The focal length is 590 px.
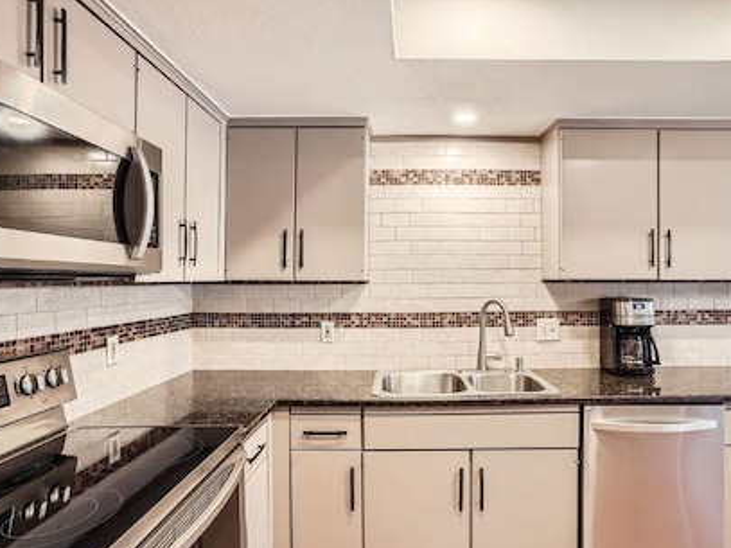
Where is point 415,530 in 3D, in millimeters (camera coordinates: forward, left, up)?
(2390, -210, -1056)

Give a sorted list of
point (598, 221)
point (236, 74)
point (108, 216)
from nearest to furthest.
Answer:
1. point (108, 216)
2. point (236, 74)
3. point (598, 221)

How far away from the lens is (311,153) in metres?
2.79

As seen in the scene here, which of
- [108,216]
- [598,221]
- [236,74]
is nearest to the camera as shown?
[108,216]

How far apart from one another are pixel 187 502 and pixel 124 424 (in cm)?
68

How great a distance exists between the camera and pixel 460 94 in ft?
7.77

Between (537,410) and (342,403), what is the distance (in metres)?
0.81

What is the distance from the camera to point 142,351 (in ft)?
8.54

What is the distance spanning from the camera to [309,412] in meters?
2.41

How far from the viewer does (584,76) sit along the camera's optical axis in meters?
2.16

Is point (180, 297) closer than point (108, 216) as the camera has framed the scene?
No

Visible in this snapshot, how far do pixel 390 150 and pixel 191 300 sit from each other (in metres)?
1.31

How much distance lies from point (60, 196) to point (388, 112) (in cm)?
165

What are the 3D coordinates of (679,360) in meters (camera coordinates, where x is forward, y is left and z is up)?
(2.97, -1.65, -0.45)

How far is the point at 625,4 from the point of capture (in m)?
2.00

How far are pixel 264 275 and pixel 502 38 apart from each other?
1.49 metres

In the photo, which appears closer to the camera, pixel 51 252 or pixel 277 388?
pixel 51 252

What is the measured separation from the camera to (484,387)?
9.52 ft

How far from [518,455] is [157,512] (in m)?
1.56

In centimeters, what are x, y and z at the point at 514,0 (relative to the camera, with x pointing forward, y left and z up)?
(201, -52, 95)

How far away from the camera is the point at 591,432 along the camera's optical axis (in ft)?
7.72

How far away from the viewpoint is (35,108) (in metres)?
1.21

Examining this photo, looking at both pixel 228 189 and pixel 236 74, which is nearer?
pixel 236 74
